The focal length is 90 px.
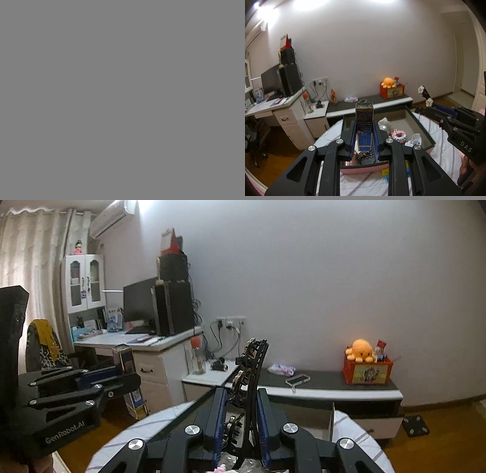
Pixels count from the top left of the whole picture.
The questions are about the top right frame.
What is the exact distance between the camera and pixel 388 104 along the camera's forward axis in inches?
43.93

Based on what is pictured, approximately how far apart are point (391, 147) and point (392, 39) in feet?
4.793

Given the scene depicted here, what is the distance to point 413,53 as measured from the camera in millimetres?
1265

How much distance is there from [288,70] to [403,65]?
161.4 cm

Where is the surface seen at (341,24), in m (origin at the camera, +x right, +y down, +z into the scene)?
(-0.287, -0.980, 0.911)

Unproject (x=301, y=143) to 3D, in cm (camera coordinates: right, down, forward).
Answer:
(-78.5, 57.2, 90.3)

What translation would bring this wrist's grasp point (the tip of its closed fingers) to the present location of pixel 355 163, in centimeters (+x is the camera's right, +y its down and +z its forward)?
(-2.0, 13.4, 6.9)

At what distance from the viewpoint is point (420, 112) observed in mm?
1432

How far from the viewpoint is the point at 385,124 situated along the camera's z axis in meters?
0.311

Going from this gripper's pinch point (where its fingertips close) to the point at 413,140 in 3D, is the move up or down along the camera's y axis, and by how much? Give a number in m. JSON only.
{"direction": "down", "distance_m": 0.091}

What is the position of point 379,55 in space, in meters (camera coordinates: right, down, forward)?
(0.237, -0.618, 1.190)

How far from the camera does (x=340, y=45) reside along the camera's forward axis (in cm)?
103.6

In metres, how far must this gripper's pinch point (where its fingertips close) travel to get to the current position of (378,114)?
0.267

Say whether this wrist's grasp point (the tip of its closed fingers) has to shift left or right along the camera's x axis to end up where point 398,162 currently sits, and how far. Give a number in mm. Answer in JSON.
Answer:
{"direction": "right", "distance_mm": 24}

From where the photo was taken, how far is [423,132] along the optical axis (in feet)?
0.825

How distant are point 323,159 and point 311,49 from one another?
4.335ft

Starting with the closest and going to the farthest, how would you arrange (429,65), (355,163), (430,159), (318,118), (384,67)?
(430,159) < (355,163) < (318,118) < (384,67) < (429,65)

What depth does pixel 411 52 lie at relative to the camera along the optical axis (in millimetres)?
1250

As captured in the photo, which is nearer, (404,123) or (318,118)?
(404,123)

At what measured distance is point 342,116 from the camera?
1.033m

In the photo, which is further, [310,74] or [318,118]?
[310,74]

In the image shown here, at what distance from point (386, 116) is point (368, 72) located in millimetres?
982

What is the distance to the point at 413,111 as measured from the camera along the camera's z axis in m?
1.205

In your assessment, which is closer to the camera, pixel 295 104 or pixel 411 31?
pixel 295 104

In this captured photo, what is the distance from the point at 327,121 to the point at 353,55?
89.4 cm

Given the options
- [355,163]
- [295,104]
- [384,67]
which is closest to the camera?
[355,163]

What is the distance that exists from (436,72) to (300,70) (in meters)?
2.541
